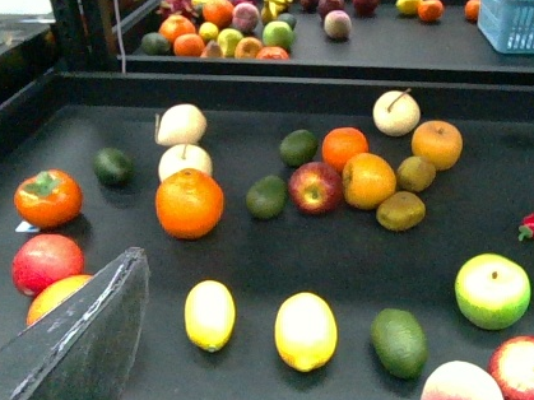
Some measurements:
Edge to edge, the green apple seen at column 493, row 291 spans 3 inches.
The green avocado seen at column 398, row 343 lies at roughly 21 inches from the camera.
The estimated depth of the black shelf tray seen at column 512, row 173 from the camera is 35 inches.
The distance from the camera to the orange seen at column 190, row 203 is 27 inches.
